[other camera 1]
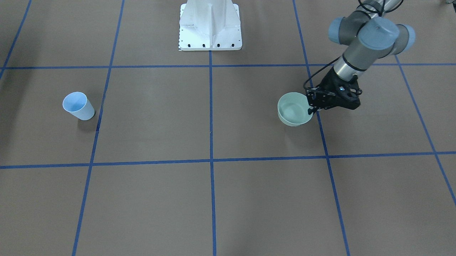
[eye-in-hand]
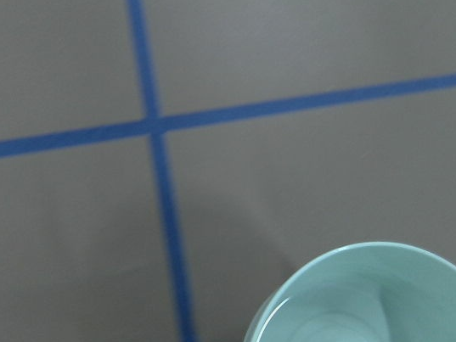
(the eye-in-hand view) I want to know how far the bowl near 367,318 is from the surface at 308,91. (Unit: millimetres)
150 mm
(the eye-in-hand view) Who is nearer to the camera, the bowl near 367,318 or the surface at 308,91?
The bowl near 367,318
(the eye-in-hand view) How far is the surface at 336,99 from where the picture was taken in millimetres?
279 mm
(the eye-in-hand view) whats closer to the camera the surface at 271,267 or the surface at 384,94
The surface at 271,267
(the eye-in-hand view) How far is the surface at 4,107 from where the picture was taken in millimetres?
233 mm
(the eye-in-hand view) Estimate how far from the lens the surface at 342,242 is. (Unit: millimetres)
259 mm
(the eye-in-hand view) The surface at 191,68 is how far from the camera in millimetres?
262 mm
